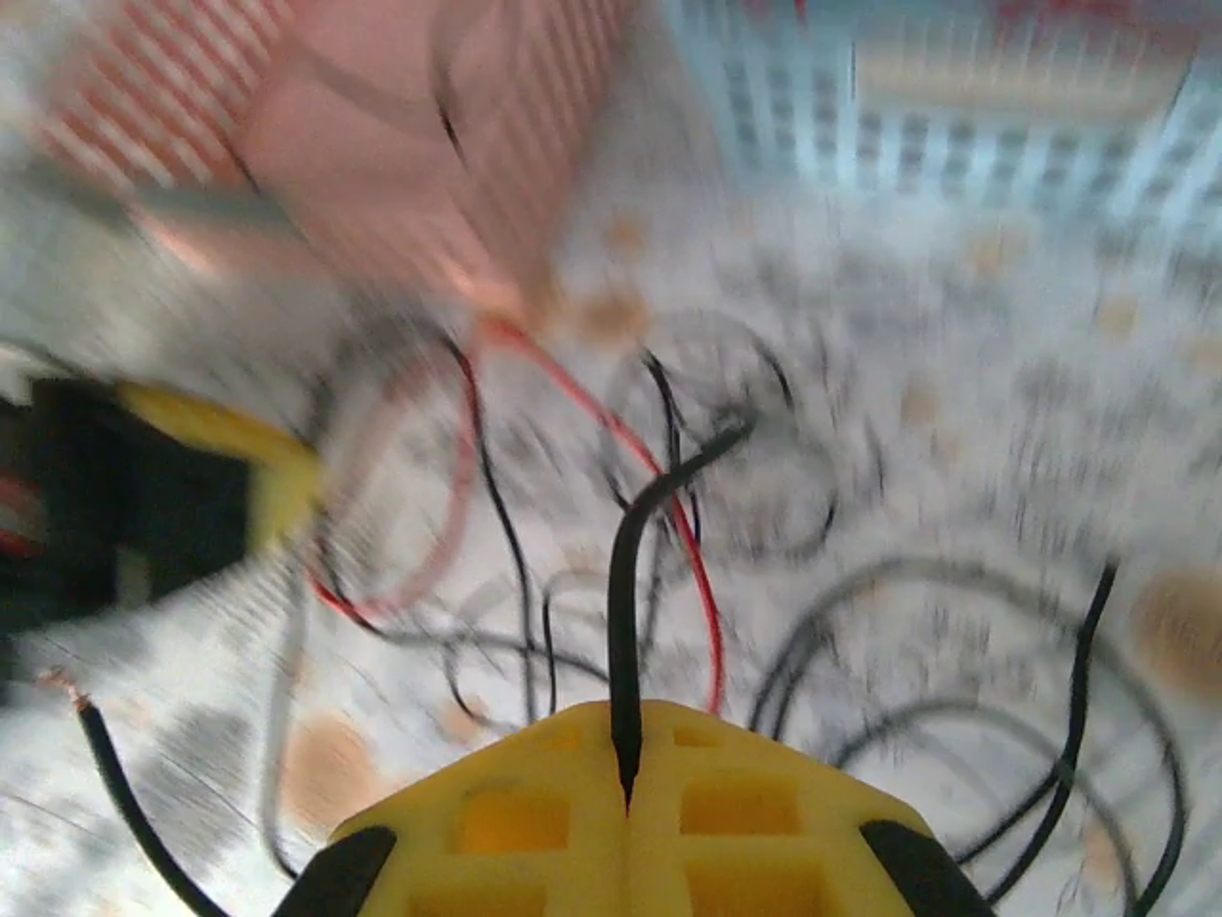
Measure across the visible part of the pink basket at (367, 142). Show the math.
True size ~ 22.0 cm
Opposite edges: (46, 153), (579, 153)
Apparent size = 579 - 46 = 533 px
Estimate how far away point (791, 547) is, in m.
0.25
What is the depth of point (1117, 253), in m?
0.25
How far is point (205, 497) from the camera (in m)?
0.21
